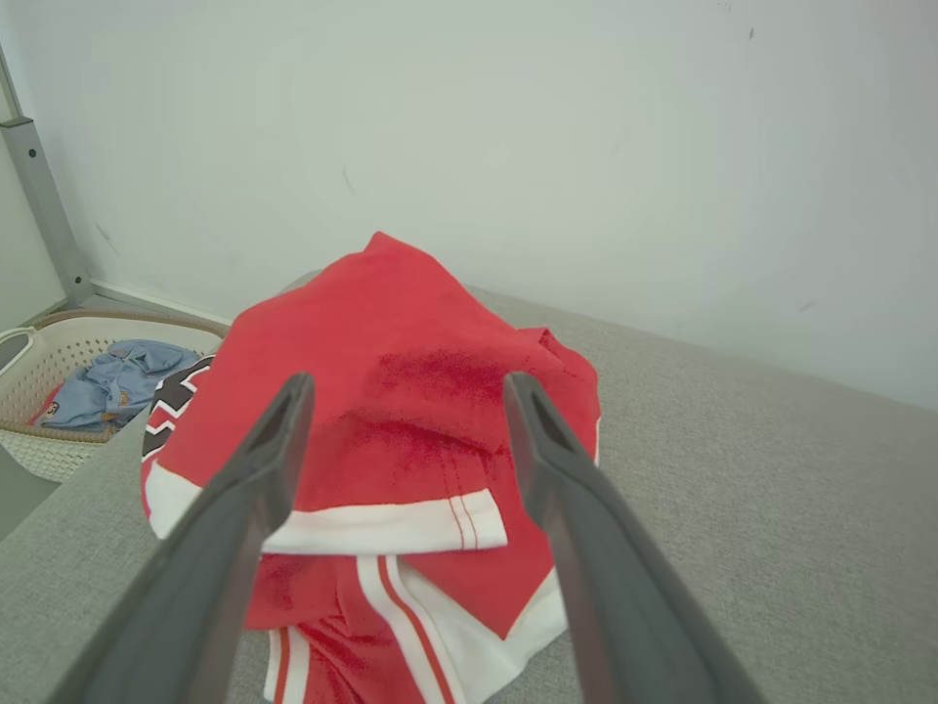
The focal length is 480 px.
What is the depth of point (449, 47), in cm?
49.0
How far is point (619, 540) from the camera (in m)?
0.065
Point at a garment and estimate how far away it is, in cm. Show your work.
Pixel: (385, 391)
Edge pixels: (271, 298), (522, 671)
Apparent size = √((522 - 271)² + (671 - 298)²) = 450 px
Actual size ≈ 19.2 cm
Depth = focal length × actual size / apparent size = 480 × 19.2 / 450 = 20.5 cm
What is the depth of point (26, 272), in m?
0.761
